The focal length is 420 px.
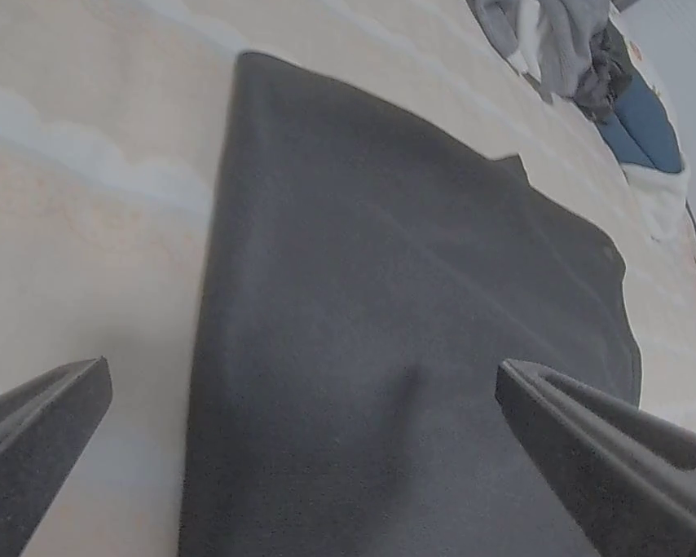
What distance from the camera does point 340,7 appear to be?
0.208 m

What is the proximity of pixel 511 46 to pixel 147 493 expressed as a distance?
17.34 inches

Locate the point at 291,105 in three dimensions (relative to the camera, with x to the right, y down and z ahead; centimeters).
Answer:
(-2.0, -6.3, 14.6)

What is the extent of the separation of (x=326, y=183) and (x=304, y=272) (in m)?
0.036

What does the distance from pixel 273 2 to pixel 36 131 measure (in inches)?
5.24

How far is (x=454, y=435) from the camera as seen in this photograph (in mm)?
158

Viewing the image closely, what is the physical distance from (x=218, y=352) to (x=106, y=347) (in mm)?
30

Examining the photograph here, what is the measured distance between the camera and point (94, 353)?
0.096 m

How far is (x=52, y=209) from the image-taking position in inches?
3.75

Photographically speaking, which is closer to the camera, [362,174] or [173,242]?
[173,242]

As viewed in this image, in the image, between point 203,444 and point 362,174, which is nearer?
point 203,444

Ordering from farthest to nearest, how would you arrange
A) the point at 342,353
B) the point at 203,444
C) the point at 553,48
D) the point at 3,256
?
the point at 553,48 > the point at 342,353 > the point at 203,444 > the point at 3,256

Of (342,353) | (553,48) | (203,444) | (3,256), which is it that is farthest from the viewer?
(553,48)

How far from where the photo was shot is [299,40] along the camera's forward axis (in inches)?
6.97

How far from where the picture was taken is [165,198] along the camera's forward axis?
11.8 centimetres

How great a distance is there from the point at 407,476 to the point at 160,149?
13.2 centimetres

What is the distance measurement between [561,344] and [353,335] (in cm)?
15.5

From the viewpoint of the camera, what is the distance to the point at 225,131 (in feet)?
0.442

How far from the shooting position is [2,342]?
82 mm

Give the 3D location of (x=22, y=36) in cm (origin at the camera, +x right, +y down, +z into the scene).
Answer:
(-10.2, -7.0, 9.3)

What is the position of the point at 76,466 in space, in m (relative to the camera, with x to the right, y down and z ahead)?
(-0.061, 0.048, 0.087)

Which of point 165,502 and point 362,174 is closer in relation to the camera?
point 165,502

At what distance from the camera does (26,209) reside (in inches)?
3.57
